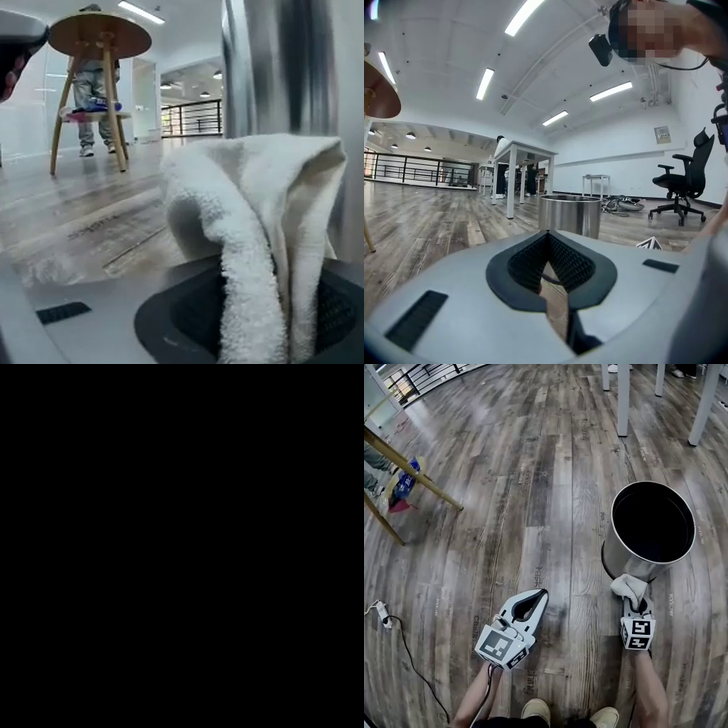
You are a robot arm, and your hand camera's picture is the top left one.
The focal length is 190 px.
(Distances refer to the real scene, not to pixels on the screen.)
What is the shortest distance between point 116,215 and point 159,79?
6023mm

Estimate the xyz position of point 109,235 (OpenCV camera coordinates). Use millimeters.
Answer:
(-123, 86, 327)

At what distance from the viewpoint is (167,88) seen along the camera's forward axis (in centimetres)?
598.6

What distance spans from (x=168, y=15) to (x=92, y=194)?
5978 millimetres

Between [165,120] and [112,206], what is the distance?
563.8 cm

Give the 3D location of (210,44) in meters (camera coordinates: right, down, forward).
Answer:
(0.469, -3.616, 4.282)

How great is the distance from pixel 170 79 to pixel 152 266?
6.535 metres

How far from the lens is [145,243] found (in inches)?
11.32

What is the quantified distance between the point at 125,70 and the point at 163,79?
59.83 inches

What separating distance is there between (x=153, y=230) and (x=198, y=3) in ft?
18.961

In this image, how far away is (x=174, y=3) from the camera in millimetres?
3859

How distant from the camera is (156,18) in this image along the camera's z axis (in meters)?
3.596

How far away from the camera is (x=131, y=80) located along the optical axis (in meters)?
5.008

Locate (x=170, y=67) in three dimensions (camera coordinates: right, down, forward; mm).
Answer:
(-556, -3408, 5328)

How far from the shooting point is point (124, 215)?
403 millimetres

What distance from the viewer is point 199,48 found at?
452.9 cm

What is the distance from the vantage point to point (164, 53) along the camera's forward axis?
5.304m

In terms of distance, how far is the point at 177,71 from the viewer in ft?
17.957
